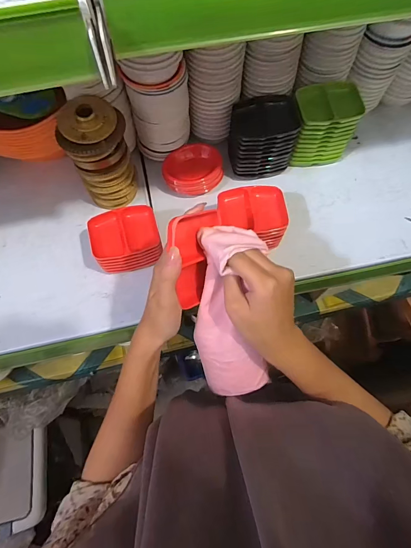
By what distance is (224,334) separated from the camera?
1.145 feet

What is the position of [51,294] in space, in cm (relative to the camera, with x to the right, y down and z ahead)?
(-24.1, 3.2, 50.1)

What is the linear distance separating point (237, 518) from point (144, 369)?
6.66 inches

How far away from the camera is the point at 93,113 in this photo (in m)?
0.422

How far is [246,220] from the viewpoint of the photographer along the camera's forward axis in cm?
47.1

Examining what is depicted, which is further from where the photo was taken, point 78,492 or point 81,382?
point 81,382

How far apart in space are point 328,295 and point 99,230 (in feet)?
1.462

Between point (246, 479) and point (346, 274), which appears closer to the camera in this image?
point (246, 479)

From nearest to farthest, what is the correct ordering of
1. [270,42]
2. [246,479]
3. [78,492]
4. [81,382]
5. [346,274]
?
[246,479] < [78,492] < [270,42] < [346,274] < [81,382]

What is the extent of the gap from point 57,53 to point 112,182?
292 mm

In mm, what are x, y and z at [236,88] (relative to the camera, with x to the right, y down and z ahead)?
(50, -297, 512)

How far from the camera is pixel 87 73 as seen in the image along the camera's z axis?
0.717 ft

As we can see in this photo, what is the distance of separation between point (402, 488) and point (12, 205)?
0.625 metres

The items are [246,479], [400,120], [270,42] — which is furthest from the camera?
[400,120]

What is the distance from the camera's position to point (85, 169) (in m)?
0.454

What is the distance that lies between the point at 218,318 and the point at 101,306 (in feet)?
0.748

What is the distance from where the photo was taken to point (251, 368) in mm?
371

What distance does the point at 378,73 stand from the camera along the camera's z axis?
0.528 m

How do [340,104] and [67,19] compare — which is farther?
[340,104]

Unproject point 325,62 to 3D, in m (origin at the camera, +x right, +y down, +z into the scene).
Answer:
(0.188, -0.332, 0.501)

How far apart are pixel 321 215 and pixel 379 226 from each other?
0.098 metres

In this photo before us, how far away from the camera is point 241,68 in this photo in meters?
0.485

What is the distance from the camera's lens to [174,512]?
8.28 inches
